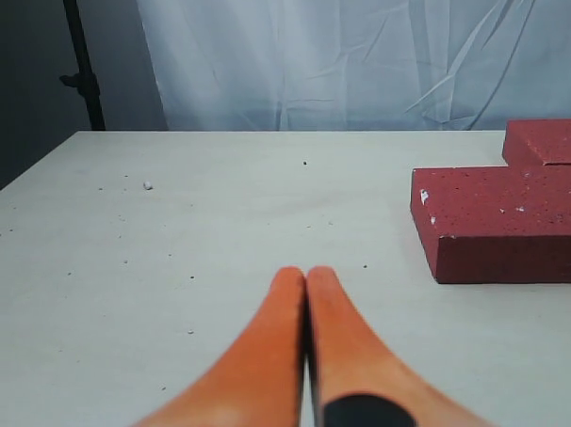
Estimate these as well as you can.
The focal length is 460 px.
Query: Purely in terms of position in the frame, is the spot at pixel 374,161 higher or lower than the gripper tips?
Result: Higher.
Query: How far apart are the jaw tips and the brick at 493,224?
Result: 12.2 inches.
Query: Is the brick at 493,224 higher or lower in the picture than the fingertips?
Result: Higher.
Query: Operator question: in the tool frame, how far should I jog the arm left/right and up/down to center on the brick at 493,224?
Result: Right 6.2 inches and down 3.8 inches.
